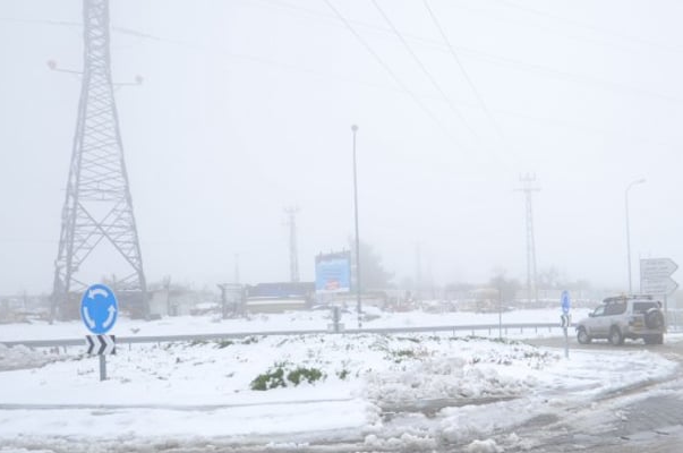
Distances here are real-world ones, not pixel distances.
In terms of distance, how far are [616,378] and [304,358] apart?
7.18 m

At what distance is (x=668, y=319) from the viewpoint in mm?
36907

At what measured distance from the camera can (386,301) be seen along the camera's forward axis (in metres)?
67.6

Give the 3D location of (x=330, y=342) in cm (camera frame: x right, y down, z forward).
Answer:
(-23, 338, 1745)

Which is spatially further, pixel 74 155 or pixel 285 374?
pixel 74 155

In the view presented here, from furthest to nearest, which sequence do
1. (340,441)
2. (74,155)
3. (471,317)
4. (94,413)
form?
(471,317), (74,155), (94,413), (340,441)

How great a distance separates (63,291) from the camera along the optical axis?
1553 inches

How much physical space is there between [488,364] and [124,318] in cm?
3752

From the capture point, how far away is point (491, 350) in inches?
670

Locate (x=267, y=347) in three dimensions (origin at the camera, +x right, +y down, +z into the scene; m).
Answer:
(-1.88, 3.39, 17.11)

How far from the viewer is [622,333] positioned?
81.5ft

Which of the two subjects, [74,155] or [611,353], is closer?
[611,353]

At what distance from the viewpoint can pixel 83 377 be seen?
48.0ft

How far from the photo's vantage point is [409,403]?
1008 centimetres

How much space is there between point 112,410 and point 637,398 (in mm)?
9099

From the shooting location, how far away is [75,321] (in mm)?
40491

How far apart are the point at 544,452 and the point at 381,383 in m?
5.38

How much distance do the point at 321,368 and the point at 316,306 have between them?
170ft

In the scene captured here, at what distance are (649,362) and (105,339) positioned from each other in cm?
1343

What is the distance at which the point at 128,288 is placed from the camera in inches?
1601

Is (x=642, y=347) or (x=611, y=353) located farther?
(x=642, y=347)

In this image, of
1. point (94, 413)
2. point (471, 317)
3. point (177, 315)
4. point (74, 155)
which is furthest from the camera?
point (177, 315)

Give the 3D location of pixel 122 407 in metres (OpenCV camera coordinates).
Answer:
(-3.54, 3.11, 10.88)
